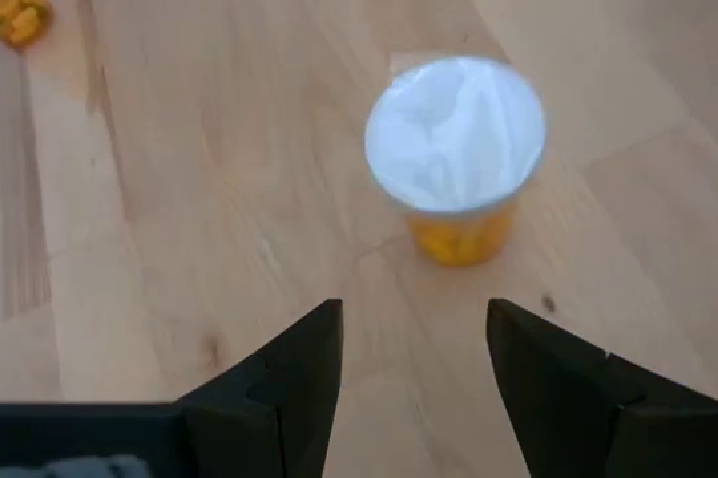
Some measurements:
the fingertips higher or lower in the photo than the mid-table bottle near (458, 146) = lower
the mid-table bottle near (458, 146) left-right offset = right by 1 centimetre
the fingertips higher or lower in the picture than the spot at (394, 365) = higher
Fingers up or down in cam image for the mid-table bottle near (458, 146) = up
